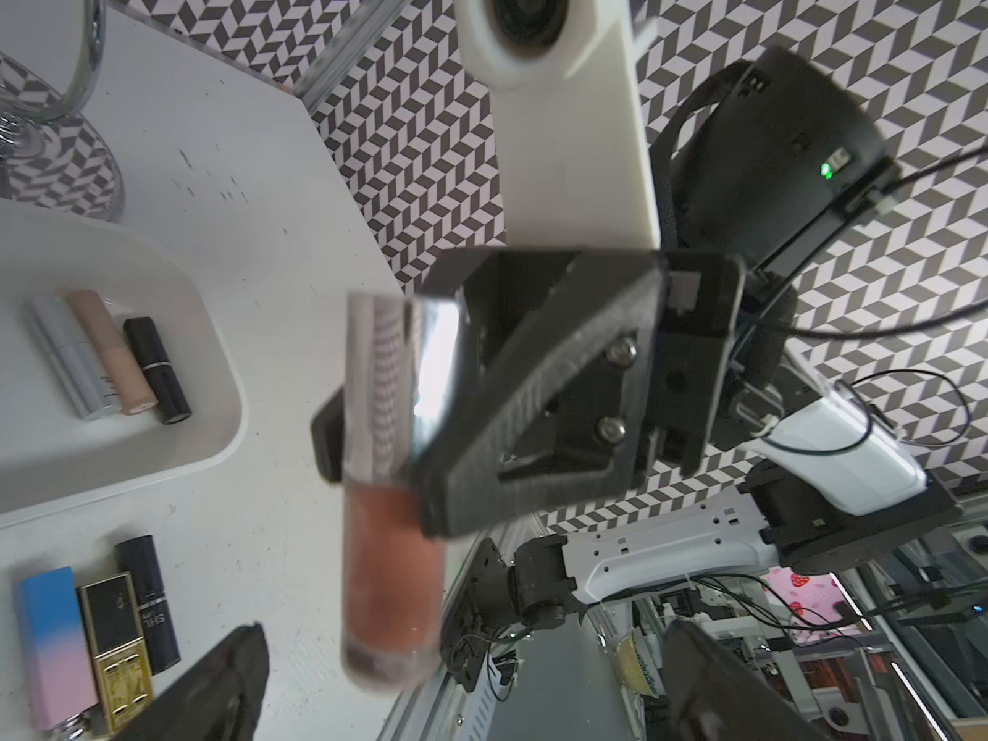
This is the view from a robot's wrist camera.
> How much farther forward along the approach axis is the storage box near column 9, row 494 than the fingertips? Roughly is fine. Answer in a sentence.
It's 13 cm.
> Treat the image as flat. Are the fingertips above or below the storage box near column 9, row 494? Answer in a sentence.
The fingertips appear below the storage box near column 9, row 494 in the image.
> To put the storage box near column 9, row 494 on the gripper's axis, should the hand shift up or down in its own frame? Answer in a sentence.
Move down.
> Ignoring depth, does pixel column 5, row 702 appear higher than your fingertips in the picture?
No.
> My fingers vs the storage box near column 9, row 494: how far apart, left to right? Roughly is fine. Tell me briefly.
About 25 cm left.
